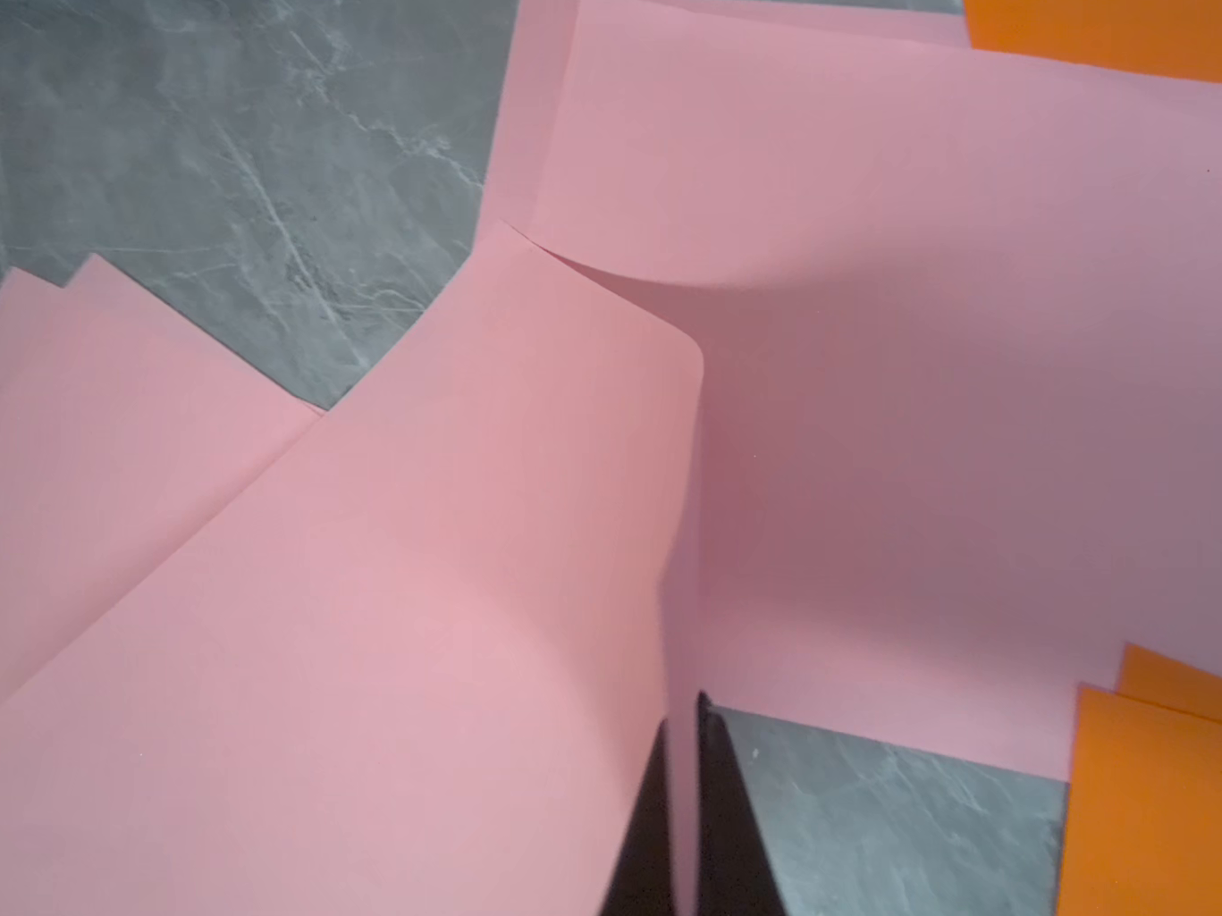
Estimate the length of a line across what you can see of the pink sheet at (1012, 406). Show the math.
Real size: about 21.3 cm
Endpoints: (961, 756), (1062, 64)
Size in the image = sqrt((1062 - 961)^2 + (756 - 64)^2) = 699 px
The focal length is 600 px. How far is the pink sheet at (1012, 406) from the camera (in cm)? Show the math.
Depth = focal length * real size / size in the image = 600 * 21.3 / 699 = 18.3 cm
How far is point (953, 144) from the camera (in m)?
0.20
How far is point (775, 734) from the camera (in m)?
0.17
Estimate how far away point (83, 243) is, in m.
0.21
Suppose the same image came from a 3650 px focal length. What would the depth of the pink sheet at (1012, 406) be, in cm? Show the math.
Depth = focal length * real size / size in the image = 3650 * 21.3 / 699 = 111.2 cm
